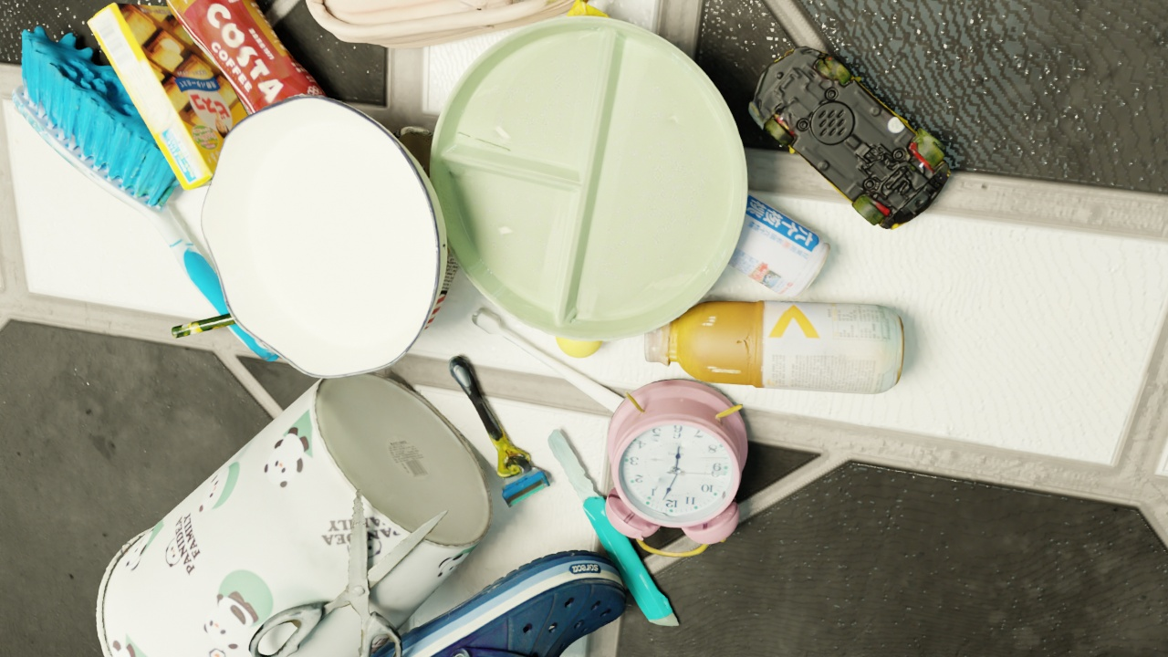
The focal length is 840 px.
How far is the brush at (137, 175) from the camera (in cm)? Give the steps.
Edge pixels: (14, 90), (226, 304)
Actual size parallel to the image plane ≈ 25.9 cm
Size in the image = √((226 - 14)² + (304 - 90)²) = 301 px
Distance from the camera = focal length × actual size / size in the image = 840 × 25.9 / 301 = 72.3 cm
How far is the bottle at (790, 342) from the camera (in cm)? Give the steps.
Edge pixels: (644, 340), (903, 350)
Actual size parallel to the image plane ≈ 19.9 cm
Size in the image = √((903 - 644)² + (350 - 340)²) = 259 px
Distance from the camera = focal length × actual size / size in the image = 840 × 19.9 / 259 = 64.5 cm
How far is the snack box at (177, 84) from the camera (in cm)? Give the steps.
Edge pixels: (111, 3), (212, 175)
Actual size parallel to the image plane ≈ 15.8 cm
Size in the image = √((212 - 111)² + (175 - 3)²) = 199 px
Distance from the camera = focal length × actual size / size in the image = 840 × 15.8 / 199 = 66.7 cm
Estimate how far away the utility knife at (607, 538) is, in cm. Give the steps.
Edge pixels: (549, 436), (667, 625)
Actual size parallel to the image plane ≈ 20.1 cm
Size in the image = √((667 - 549)² + (625 - 436)²) = 223 px
Distance from the camera = focal length × actual size / size in the image = 840 × 20.1 / 223 = 75.7 cm
